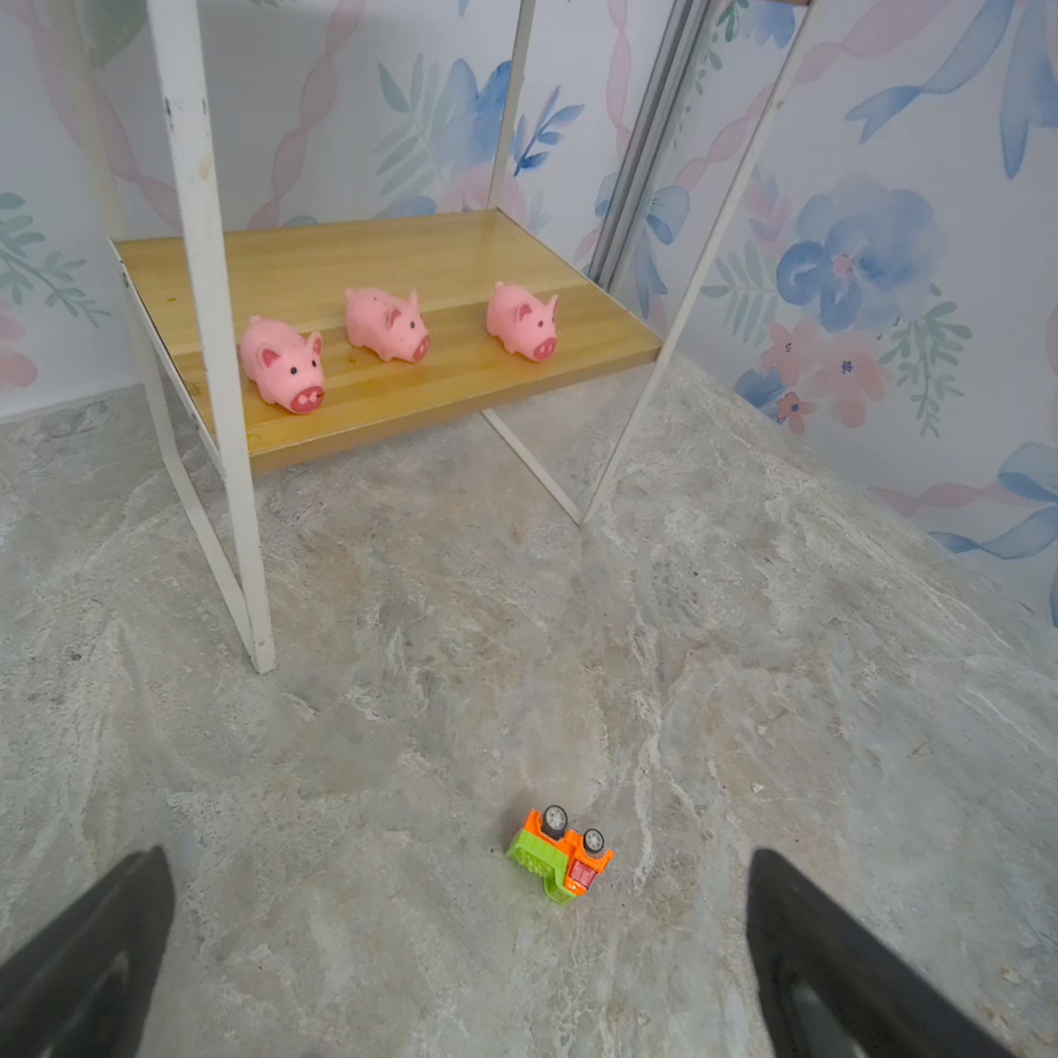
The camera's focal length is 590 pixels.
How much is the width of the pink pigs? Measure in centimetres.
=> 4.4 cm
What's the distance between the pink pigs at pixel (385, 323) and the tipped truck at pixel (562, 852)? Measure in centimetres.
=> 27.4 cm
